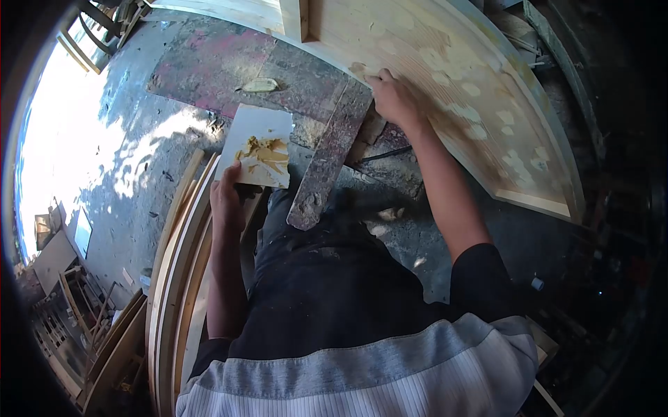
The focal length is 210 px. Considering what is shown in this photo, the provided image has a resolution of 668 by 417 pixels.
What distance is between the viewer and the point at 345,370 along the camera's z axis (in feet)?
0.490

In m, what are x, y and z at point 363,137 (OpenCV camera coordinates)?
(0.079, -0.204, 0.598)

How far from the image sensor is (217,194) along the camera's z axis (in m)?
0.305

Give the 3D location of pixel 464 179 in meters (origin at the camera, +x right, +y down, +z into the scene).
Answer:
(0.227, -0.049, 0.331)

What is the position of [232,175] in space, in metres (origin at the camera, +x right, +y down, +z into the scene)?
(-0.172, -0.053, 0.319)

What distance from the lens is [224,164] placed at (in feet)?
1.120

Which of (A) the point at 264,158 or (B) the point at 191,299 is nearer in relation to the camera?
(A) the point at 264,158

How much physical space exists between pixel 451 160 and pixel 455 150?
0.313 m

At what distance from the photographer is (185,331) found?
29.87 inches

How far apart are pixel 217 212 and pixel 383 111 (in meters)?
0.361

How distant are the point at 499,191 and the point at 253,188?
2.452ft

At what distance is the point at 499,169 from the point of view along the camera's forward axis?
497 mm

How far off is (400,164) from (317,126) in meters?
0.276

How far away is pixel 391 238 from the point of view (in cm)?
156.4

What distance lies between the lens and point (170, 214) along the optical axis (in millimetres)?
1000

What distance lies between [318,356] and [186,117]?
1.470 metres

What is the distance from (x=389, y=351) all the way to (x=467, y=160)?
2.093 feet

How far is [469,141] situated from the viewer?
0.505m

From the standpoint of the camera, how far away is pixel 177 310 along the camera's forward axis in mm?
803
